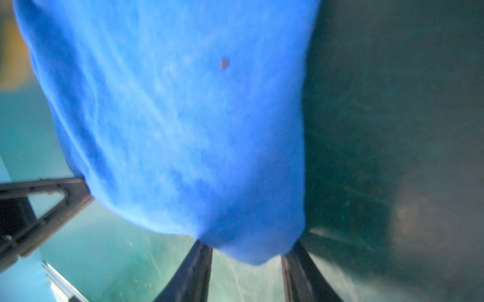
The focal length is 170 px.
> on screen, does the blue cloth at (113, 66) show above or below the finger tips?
above
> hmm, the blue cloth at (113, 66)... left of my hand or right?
left
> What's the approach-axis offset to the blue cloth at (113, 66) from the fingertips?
2.7 centimeters
